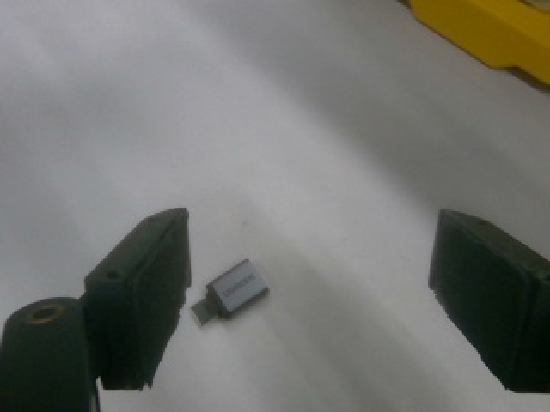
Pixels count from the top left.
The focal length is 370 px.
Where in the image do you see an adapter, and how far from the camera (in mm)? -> [234, 289], 129 mm
